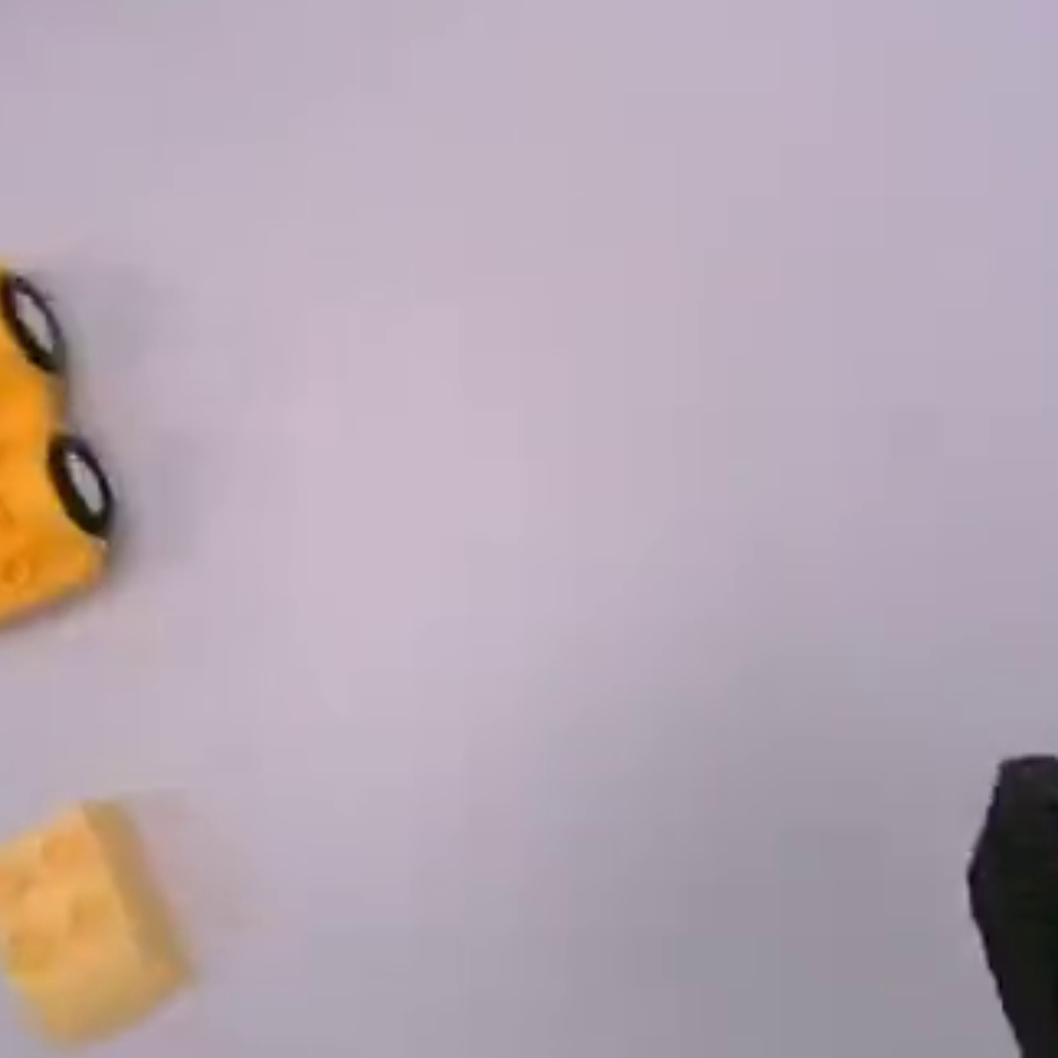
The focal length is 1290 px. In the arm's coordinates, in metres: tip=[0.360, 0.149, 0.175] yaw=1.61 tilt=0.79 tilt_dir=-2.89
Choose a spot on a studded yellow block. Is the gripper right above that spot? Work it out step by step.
Studded yellow block: pixel (80, 925)
Going straight down, the gripper lands at: (576, 801)
Offset right in the image ≈ -0.112 m
Offset up in the image ≈ -0.026 m
Image right, in the arm's axes = (cos(yaw), sin(yaw)) = (cos(1.61), sin(1.61)) = (-0.039, 0.999)
Image up, in the arm's axes = (-sin(yaw), cos(yaw)) = (-0.999, -0.039)
Move = offset right × image right + offset up × image up = -0.112 × (-0.039, 0.999) + (-0.026) × (-0.999, -0.039) = (0.030, -0.111) m
Goal = tip + move = (0.360, 0.149) + (0.030, -0.111) = (0.390, 0.038) m
Length of the move = √(0.030² + (-0.111)²) = 0.115 m
Lined up (within 0.02 m)? 0.115 ≥ 0.02, so no
